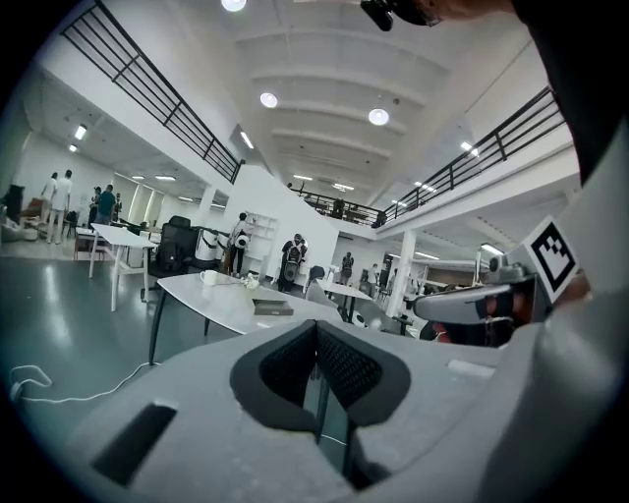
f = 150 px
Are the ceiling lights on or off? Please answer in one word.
On
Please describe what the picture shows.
The picture shows a wide-angle view from a gripper of a large, bright indoor space with white tables, several people in the background and an upper level with railings.
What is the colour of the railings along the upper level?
The railings along the upper level are black.
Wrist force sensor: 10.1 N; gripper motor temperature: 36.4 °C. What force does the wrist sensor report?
10.1 N
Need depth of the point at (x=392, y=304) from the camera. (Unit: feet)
11.5
